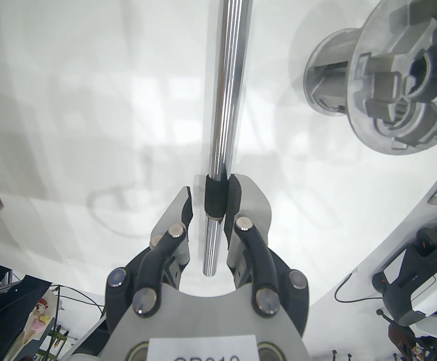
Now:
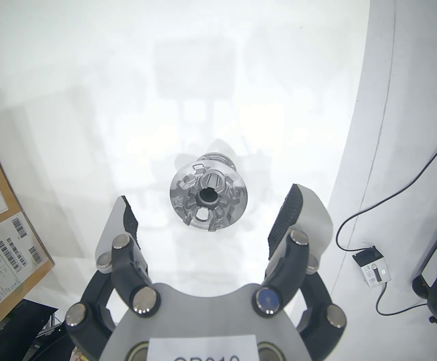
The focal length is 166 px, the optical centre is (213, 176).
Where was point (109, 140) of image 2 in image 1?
out of view
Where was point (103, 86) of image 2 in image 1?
out of view
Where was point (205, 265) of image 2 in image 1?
hidden
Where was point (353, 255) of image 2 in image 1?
hidden
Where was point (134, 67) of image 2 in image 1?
out of view
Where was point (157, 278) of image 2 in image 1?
hidden
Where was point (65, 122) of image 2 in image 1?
out of view
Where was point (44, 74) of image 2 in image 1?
out of view
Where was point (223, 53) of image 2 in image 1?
out of view
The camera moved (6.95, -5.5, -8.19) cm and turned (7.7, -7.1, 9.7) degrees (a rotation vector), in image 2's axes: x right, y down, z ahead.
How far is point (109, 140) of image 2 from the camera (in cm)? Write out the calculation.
Same point in image 1: out of view, so can't triangulate
Depth by eye ≈ 16.9 cm
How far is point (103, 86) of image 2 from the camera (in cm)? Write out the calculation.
Same point in image 1: out of view, so can't triangulate
Depth by eye ≈ 14.7 cm
